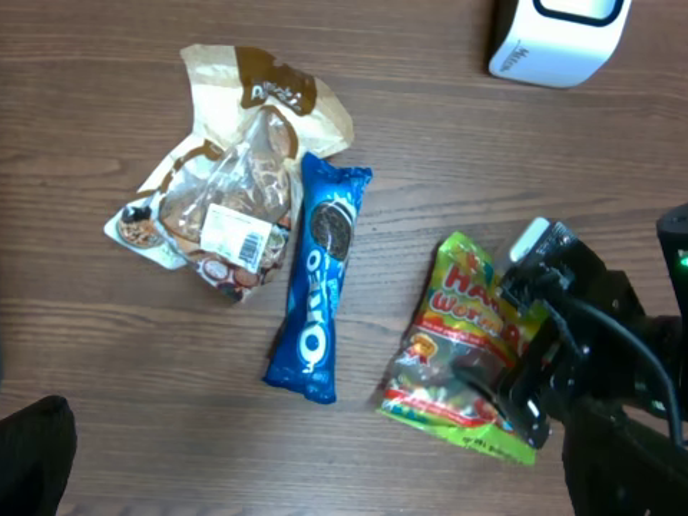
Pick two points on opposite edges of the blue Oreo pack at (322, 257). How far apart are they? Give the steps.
True span ≈ 18.1 cm
Edges: (299, 392), (338, 168)
Span in the image = √((338 − 299)² + (392 − 168)²) = 227 px
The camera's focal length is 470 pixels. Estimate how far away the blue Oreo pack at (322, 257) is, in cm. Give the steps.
Distance from the camera = focal length × true span / span in the image = 470 × 18.1 / 227 = 37.5 cm
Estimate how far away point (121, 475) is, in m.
0.381
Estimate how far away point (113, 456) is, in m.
0.382
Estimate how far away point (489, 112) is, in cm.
42.4
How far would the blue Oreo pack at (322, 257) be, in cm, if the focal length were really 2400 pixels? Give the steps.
Distance from the camera = focal length × true span / span in the image = 2400 × 18.1 / 227 = 191.4 cm
